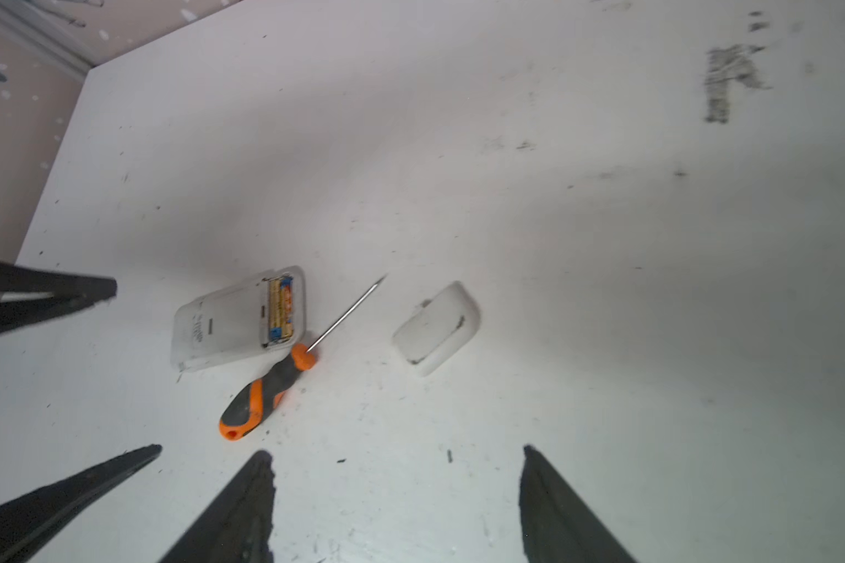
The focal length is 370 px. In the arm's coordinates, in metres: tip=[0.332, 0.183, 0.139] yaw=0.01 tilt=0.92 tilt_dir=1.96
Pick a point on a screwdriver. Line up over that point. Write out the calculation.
Screwdriver: at (247, 410)
Spot straight below the gripper: (496, 436)
Offset right in the image ≈ -0.163 m
Offset up in the image ≈ 0.013 m
Image right, in the arm's axes = (cos(yaw), sin(yaw)) = (cos(0.01), sin(0.01)) = (1.000, 0.010)
Image up, in the arm's axes = (-sin(yaw), cos(yaw)) = (-0.010, 1.000)
Move = offset right × image right + offset up × image up = -0.163 × (1.000, 0.010) + 0.013 × (-0.010, 1.000) = (-0.163, 0.011) m
New position = tip + move = (0.332, 0.183) + (-0.163, 0.011) = (0.169, 0.194) m
Distance to move = √((-0.163)² + 0.011²) = 0.163 m
Lined up before the move (within 0.02 m)? 0.163 ≥ 0.02, so no
